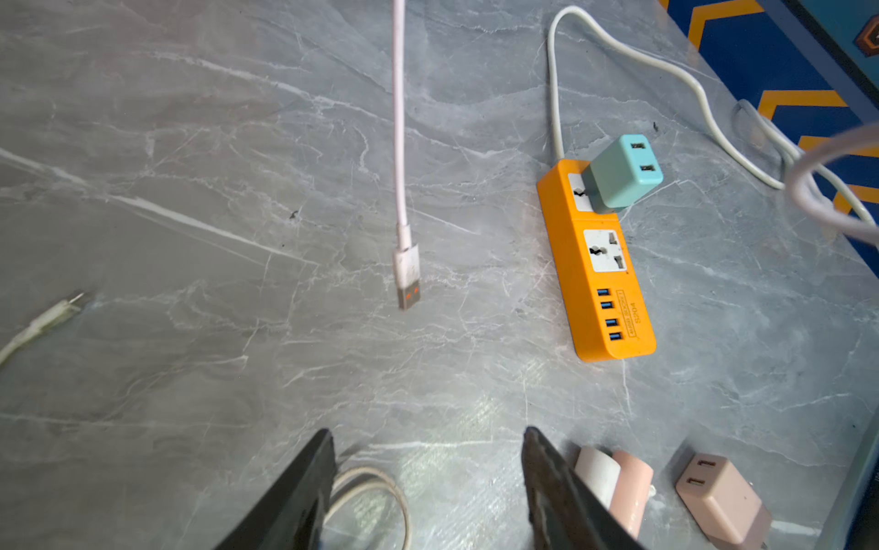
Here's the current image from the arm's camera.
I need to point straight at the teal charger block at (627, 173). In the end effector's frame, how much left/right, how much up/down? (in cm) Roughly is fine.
right: 14 cm, up: 5 cm
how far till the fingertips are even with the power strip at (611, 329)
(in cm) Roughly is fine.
12 cm
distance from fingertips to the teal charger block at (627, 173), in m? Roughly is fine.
0.22 m
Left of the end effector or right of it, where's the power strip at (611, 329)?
right
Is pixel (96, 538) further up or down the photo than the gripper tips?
down
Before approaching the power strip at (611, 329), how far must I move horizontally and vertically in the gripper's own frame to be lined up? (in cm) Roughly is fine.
right: 13 cm, down: 5 cm
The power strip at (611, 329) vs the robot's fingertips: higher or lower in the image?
higher
